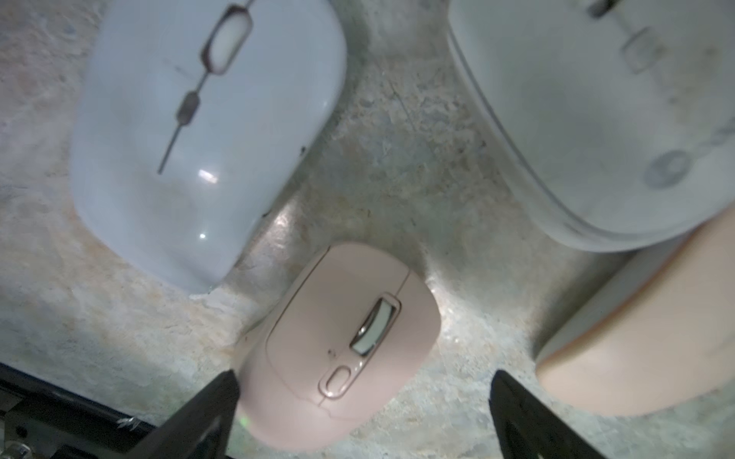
Q: Would you say the pale pink mouse @ x=338, y=349 or the whitish grey mouse @ x=596, y=119 is farther from the gripper's fingertips?
A: the whitish grey mouse
Q: Relative to the camera, is the whitish grey mouse @ x=596, y=119 closer or farther than the flat peach-pink mouse @ x=636, y=337?
A: closer
Q: which way would the flat peach-pink mouse @ x=636, y=337 have to go, left or right, to be in the middle of the frame horizontally?
A: left
Q: Which horizontal direction, as seen in the wrist camera image, should the bluish-white mouse @ x=207, y=131 be moved so it's aligned with the gripper?
A: right
